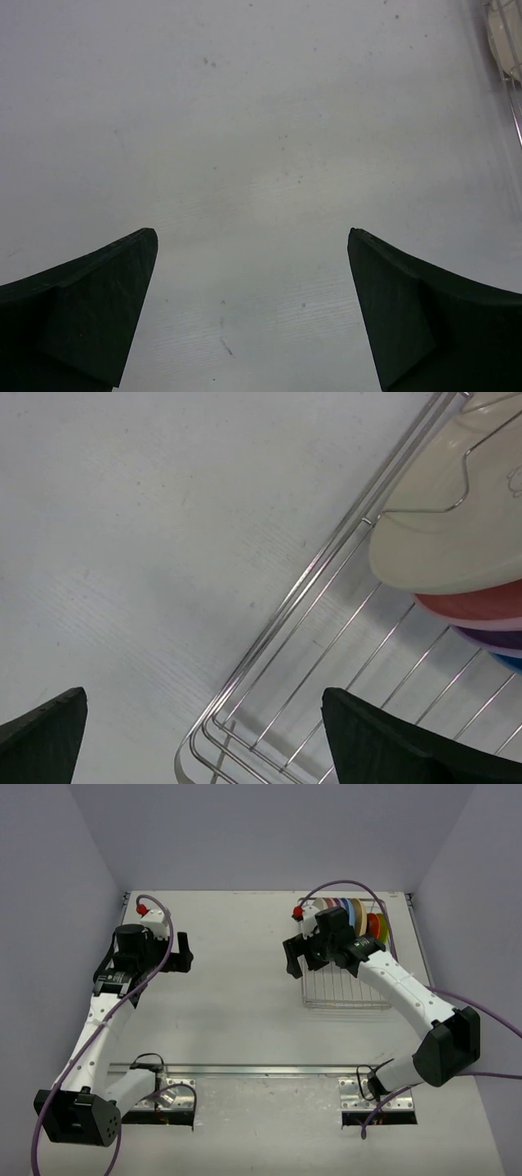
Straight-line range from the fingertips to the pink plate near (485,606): 149 millimeters.
